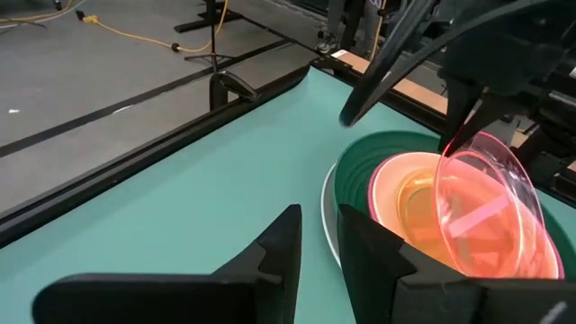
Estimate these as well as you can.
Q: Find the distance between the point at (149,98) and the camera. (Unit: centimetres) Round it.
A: 178
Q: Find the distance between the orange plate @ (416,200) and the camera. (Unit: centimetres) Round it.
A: 31
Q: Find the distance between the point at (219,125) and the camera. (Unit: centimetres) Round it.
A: 38
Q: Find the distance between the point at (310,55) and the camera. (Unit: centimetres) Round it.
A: 255
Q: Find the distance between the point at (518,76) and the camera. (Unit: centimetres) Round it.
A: 17
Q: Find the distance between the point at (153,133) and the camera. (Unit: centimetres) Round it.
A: 157
